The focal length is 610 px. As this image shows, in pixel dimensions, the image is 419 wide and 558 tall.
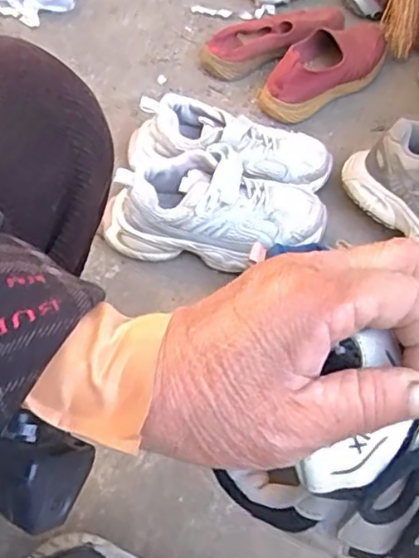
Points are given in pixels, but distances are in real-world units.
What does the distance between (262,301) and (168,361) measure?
0.117 feet

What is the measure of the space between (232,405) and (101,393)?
1.77 inches

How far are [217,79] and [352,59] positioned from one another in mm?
192

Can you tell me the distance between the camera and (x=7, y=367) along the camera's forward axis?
0.680 feet

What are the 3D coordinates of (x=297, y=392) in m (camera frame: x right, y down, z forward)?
(0.028, 0.035, 0.197)

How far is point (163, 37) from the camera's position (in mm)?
915

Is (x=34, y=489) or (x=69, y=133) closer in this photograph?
(x=34, y=489)

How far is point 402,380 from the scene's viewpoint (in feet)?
0.668

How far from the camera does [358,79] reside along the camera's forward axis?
31.96 inches

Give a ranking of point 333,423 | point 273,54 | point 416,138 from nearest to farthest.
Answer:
point 333,423 → point 416,138 → point 273,54

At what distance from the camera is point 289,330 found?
0.191m

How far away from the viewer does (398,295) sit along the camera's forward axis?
20.1 cm

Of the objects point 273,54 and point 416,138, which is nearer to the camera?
point 416,138

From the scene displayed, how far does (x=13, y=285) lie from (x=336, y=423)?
0.374 ft

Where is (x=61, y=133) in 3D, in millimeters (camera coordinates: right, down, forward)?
(-73, -73, 302)

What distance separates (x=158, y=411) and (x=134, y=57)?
2.655 feet

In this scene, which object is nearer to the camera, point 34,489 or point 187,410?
point 187,410

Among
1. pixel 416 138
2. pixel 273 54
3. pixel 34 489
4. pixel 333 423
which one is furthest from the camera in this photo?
pixel 273 54

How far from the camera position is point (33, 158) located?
0.299m

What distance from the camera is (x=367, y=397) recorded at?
0.198m

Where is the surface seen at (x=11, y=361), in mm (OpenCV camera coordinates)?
(-63, 25, 207)

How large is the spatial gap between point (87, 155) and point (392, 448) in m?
0.196

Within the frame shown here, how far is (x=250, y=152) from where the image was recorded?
0.684 meters
